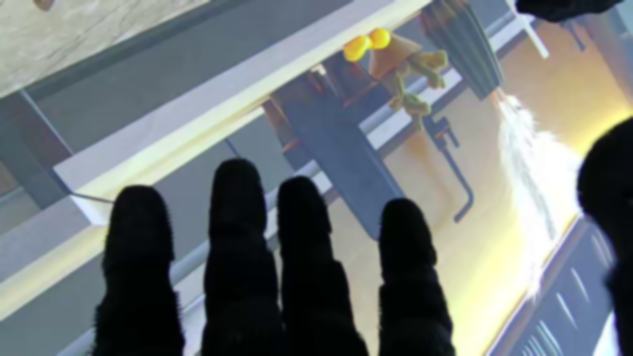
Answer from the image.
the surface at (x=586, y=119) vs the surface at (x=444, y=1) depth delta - 4 in
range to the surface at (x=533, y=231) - 26 in
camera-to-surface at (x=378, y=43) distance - 23 in
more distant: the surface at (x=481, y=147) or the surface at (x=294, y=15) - The surface at (x=481, y=147)
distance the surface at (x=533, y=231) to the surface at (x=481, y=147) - 7 in
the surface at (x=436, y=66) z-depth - 24 in
